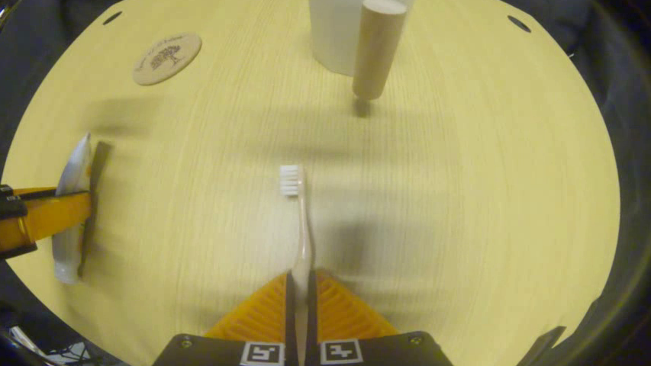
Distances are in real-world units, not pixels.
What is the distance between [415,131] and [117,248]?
297mm

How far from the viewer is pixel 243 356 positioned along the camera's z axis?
2.44 inches

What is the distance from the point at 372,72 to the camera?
13.9 centimetres

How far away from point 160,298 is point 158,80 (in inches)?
10.09

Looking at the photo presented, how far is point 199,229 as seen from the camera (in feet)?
0.563

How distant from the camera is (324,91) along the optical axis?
202mm

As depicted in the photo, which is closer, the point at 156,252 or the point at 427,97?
the point at 156,252

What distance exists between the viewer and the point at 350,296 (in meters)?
0.120

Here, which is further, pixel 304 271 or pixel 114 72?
pixel 114 72

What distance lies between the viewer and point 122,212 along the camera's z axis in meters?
0.171

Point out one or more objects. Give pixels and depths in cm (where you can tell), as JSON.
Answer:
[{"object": "toothbrush", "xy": [303, 224], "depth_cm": 16.9}, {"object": "cup", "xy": [345, 11], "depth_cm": 13.2}, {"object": "worktop", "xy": [465, 202], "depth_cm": 17.9}, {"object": "toothpaste tube", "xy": [68, 257]}, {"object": "coaster", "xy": [165, 58], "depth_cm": 21.4}]

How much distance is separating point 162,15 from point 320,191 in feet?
1.358

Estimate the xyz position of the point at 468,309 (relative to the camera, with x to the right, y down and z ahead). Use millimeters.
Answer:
(126, 122, 157)

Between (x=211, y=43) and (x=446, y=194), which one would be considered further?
(x=211, y=43)

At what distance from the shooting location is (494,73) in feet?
0.697

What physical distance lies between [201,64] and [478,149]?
292mm

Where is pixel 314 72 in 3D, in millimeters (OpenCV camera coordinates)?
(-8, -116, 207)

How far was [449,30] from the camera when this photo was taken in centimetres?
22.9
